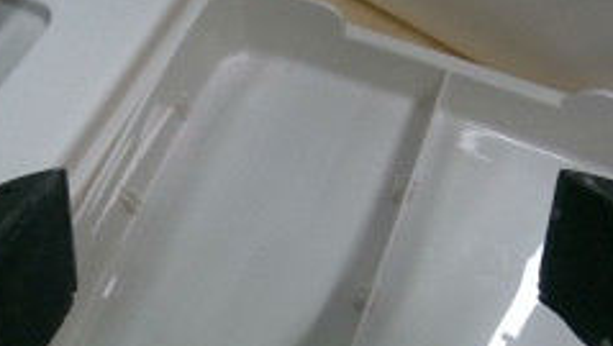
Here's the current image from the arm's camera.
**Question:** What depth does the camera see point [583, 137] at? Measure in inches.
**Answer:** 7.4

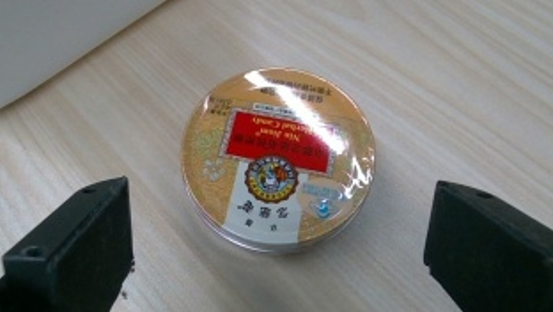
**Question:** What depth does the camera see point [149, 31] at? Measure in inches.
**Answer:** 7.4

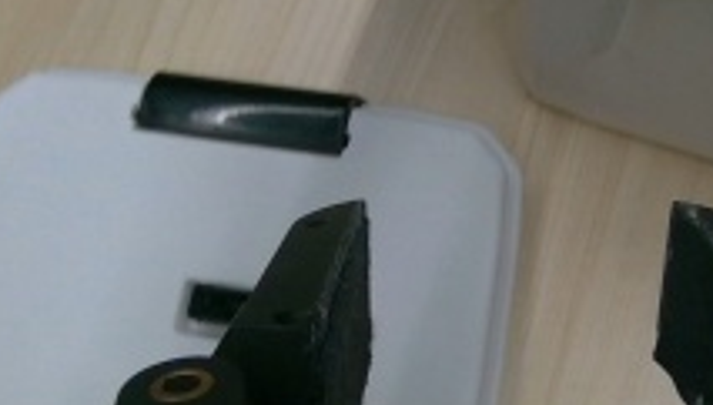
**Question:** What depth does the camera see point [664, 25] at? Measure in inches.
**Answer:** 6.3

